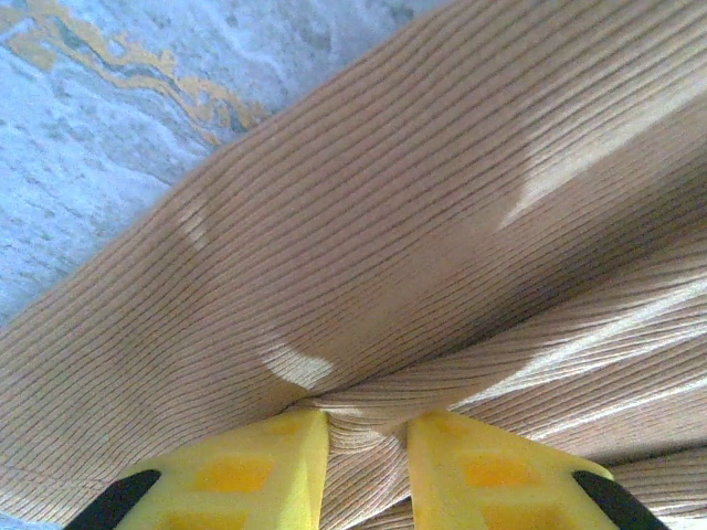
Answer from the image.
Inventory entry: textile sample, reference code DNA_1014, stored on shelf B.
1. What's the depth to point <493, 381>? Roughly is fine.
about 78 mm
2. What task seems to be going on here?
Handling or folding fabric
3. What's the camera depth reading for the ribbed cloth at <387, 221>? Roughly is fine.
about 65 mm
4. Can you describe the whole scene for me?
A tan ribbed cloth stretches across most of the view, with a fold pinched between two yellow gripper fingers at the bottom. Patches of bright light fall across the fabric. Beneath it is a bluish-grey, marble-patterned surface with golden veins, visible mostly at the upper left.
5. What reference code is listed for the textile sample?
The textile sample's reference code is DNA_1014.
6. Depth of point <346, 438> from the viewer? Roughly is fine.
about 88 mm
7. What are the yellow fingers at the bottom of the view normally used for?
They are normally used for gripping and holding objects.
